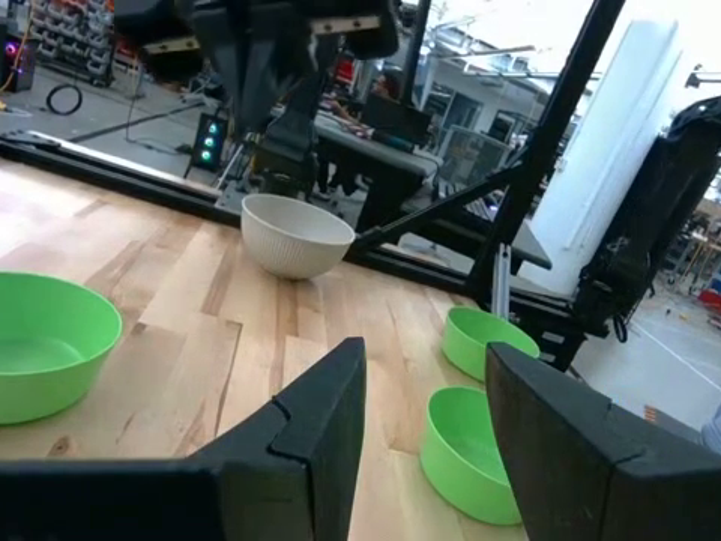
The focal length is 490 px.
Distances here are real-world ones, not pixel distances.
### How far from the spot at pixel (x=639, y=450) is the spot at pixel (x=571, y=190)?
364.8 cm

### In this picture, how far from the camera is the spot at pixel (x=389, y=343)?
57.8 cm

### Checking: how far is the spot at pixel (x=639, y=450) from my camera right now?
5.9 cm

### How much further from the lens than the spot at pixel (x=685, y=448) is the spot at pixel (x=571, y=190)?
329.4 cm

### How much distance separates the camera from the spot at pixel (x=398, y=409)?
45.6 cm

